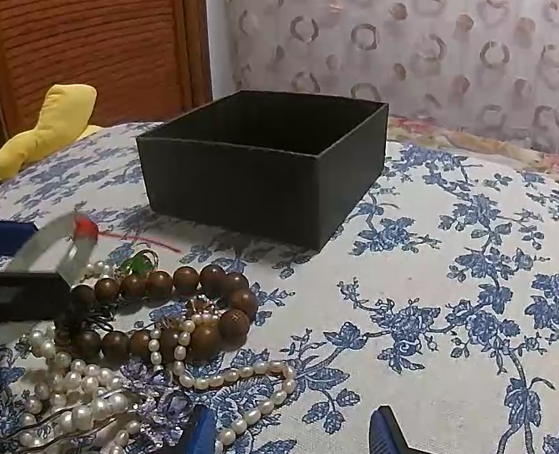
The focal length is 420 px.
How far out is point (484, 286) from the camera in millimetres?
199

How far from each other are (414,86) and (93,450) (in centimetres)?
213.9

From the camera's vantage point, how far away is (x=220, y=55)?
89.29 inches

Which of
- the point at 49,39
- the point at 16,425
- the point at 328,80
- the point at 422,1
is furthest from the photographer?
the point at 328,80

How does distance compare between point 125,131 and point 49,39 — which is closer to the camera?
point 125,131

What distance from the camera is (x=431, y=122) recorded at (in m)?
2.008

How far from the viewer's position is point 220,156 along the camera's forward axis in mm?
230

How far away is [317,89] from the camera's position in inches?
86.18

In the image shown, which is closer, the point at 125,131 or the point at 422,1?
the point at 125,131

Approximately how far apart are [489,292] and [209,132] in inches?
9.11

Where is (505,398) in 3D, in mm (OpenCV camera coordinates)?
(91, 64, 138)

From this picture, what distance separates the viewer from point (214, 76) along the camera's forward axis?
2.301 meters

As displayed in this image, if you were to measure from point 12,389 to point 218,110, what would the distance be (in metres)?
0.249

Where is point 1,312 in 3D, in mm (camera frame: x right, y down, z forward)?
(-91, 23, 113)

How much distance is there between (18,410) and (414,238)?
0.229 meters

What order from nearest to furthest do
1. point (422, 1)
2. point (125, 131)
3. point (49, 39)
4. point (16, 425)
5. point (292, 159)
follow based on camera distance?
point (16, 425) → point (292, 159) → point (125, 131) → point (49, 39) → point (422, 1)

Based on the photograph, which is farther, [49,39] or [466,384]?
[49,39]

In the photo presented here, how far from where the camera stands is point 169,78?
4.337 feet

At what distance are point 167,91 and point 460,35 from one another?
137.0cm

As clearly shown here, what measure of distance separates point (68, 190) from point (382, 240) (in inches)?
10.85

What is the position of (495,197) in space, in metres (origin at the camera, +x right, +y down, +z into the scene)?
(0.163, -0.029, 0.289)

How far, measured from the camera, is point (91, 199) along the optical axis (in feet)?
1.052

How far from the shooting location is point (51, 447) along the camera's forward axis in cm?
12.8
